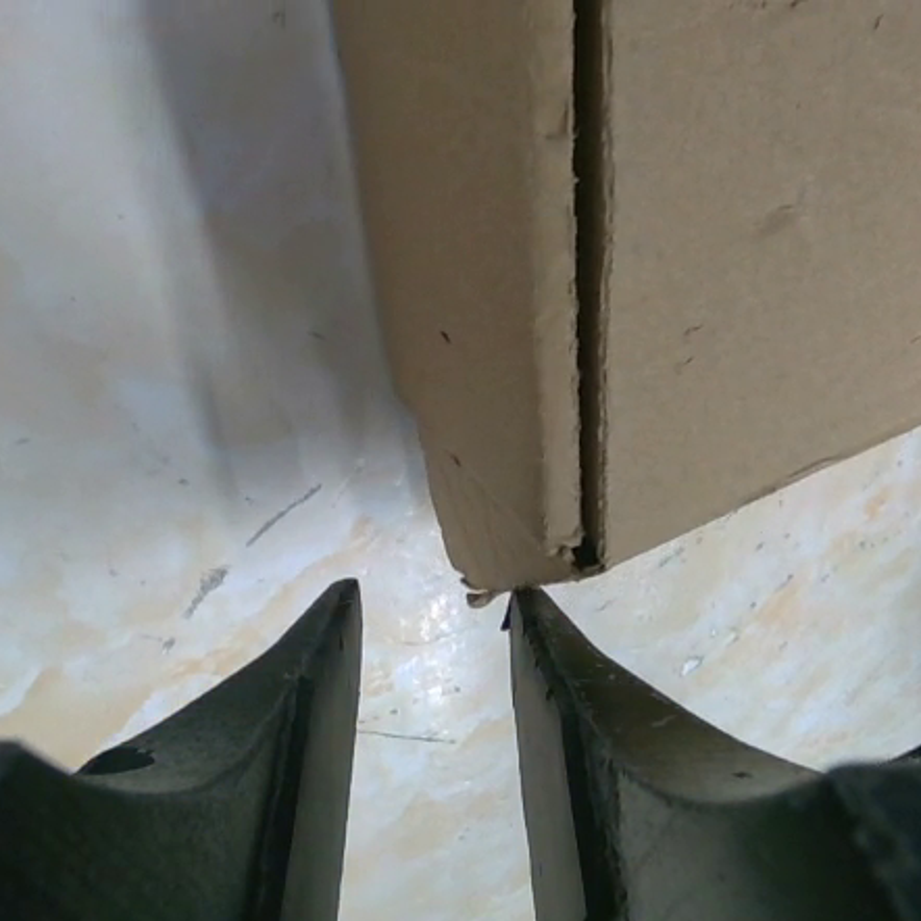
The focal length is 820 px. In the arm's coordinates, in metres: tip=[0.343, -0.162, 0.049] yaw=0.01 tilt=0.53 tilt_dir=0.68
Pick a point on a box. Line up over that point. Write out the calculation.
Box: at (701, 249)
Going straight down, the gripper lands at: (374, 508)
Error right in the picture ≈ 0.016 m
Error up in the picture ≈ 0.071 m
Picture right, in the arm's axes = (cos(yaw), sin(yaw)) = (cos(0.01), sin(0.01)) = (1.000, 0.010)
Picture up, in the arm's axes = (-sin(yaw), cos(yaw)) = (-0.010, 1.000)
Move = error right × picture right + error up × picture up = 0.016 × (1.000, 0.010) + 0.071 × (-0.010, 1.000) = (0.015, 0.071) m
Target = tip + move = (0.343, -0.162) + (0.015, 0.071) = (0.358, -0.091) m
Distance to move = √(0.015² + 0.071²) = 0.073 m
Lined up already (within 0.02 m)? 0.073 ≥ 0.02, so no
